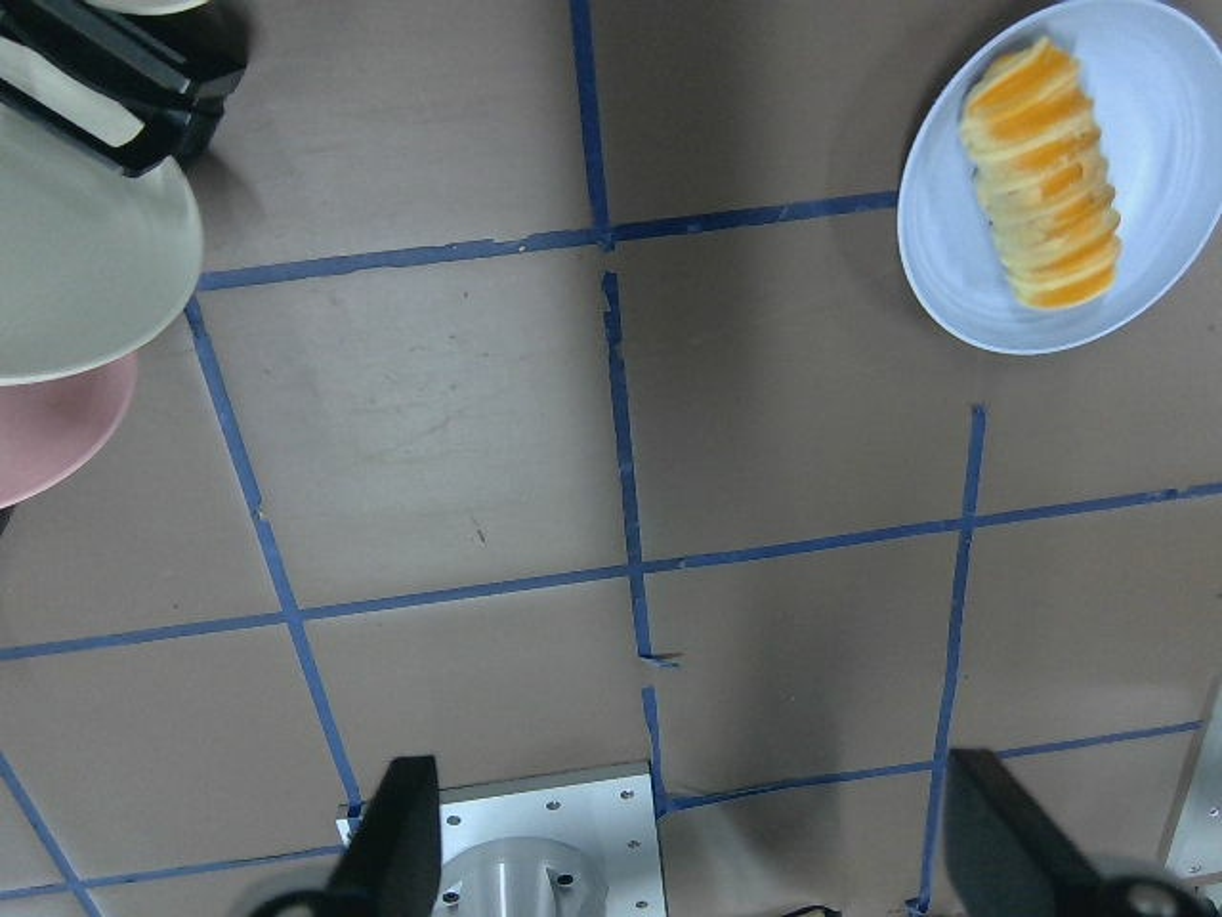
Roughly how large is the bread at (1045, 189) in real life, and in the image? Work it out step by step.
Physical size ≈ 14.6 cm
Opposite edges: (1009, 55), (1077, 303)
Size in pixels = √((1077 − 1009)² + (303 − 55)²) = 257 px
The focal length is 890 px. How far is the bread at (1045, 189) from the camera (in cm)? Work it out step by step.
Distance = focal length × physical size / size in pixels = 890 × 14.6 / 257 = 50.6 cm
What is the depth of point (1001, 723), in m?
0.73
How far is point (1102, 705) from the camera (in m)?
0.74
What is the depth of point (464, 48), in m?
0.46
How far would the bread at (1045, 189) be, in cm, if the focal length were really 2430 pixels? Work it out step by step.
Distance = focal length × physical size / size in pixels = 2430 × 14.6 / 257 = 138.0 cm
